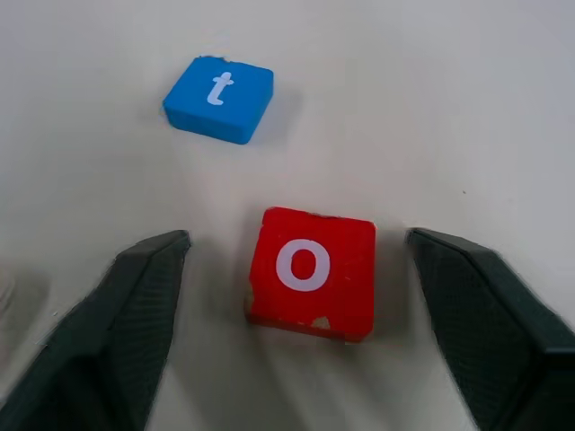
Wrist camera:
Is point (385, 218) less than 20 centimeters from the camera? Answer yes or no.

Yes.

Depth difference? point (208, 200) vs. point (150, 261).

About 3.9 centimeters.

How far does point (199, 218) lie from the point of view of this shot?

Approximately 11.0 centimeters.

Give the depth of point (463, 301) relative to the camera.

Close to 7.3 centimeters.

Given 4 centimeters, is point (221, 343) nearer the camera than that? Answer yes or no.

No.

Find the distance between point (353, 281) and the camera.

About 9.1 centimeters.

